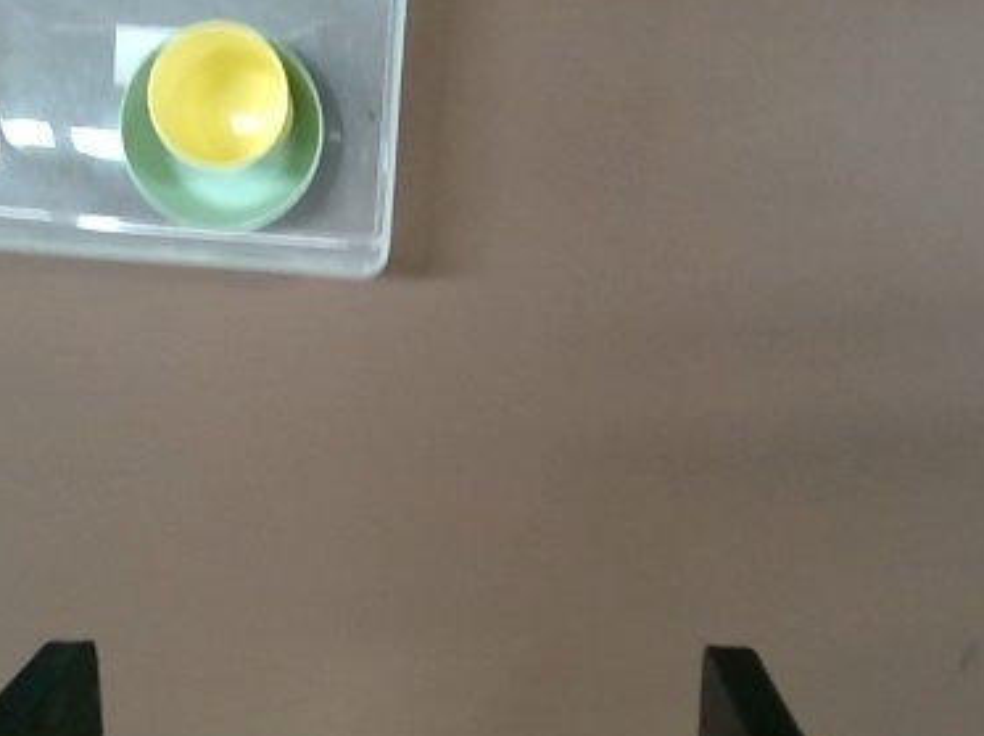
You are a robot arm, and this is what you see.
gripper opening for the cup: 7.2 centimetres.
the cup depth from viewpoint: 54.5 centimetres.
